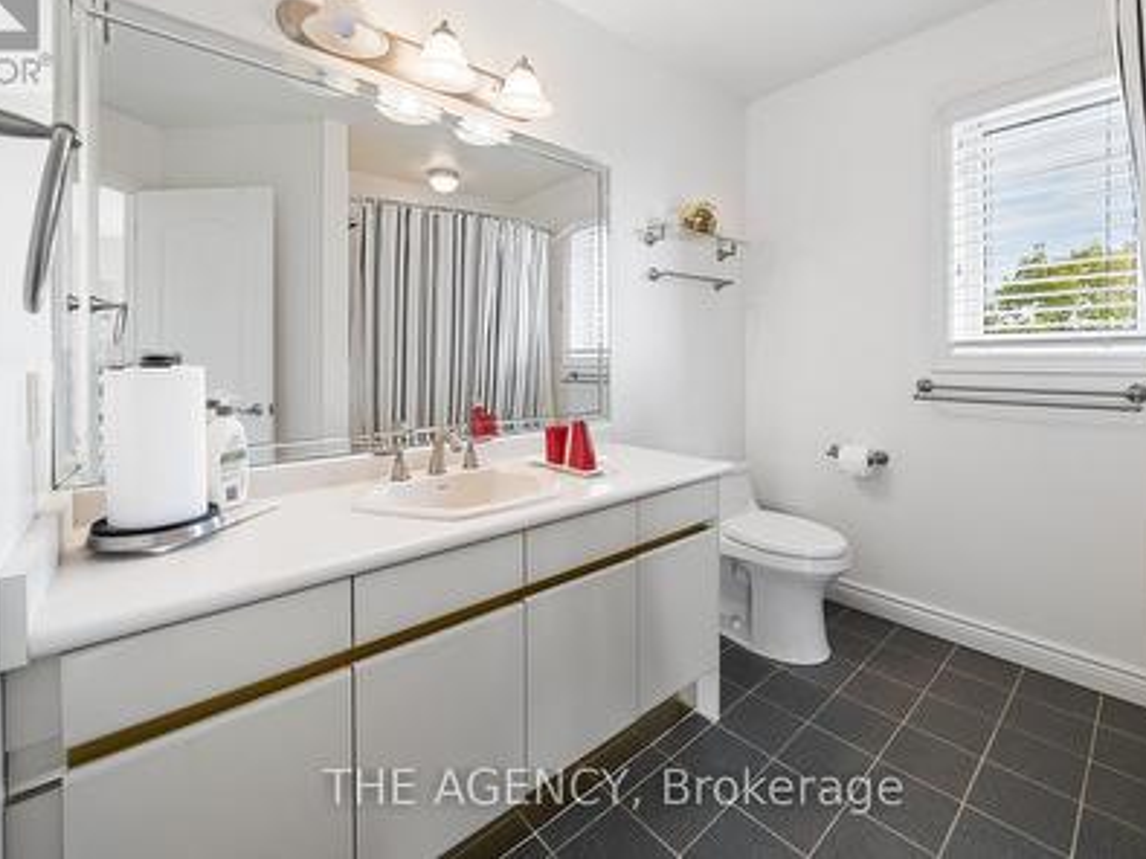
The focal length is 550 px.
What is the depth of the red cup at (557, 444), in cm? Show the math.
Edges: (558, 421), (553, 466)
Actual size ≈ 13.9 cm
Size in the image = √((558 − 553)² + (466 − 421)²) = 45 px
Depth = focal length × actual size / size in the image = 550 × 13.9 / 45 = 169.9 cm
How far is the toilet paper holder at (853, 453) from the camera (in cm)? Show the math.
Edges: (825, 451), (889, 460)
Actual size ≈ 26.7 cm
Size in the image = √((889 − 825)² + (460 − 451)²) = 65 px
Depth = focal length × actual size / size in the image = 550 × 26.7 / 65 = 225.9 cm
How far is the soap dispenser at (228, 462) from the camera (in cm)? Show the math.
Edges: (223, 401), (226, 510)
Actual size ≈ 22.7 cm
Size in the image = √((226 − 223)² + (510 − 401)²) = 109 px
Depth = focal length × actual size / size in the image = 550 × 22.7 / 109 = 114.5 cm
